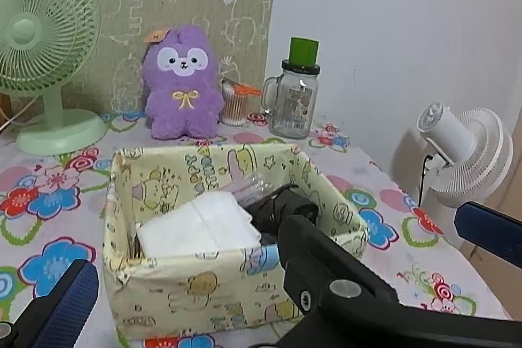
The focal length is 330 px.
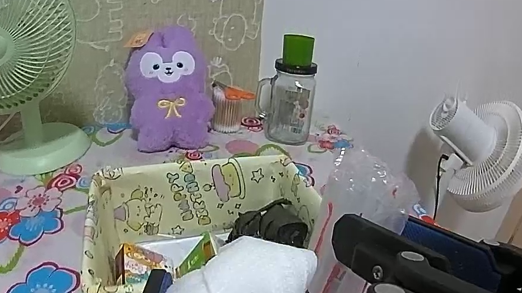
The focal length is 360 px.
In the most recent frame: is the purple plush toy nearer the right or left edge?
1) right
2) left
2
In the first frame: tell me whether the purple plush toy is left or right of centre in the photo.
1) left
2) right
1
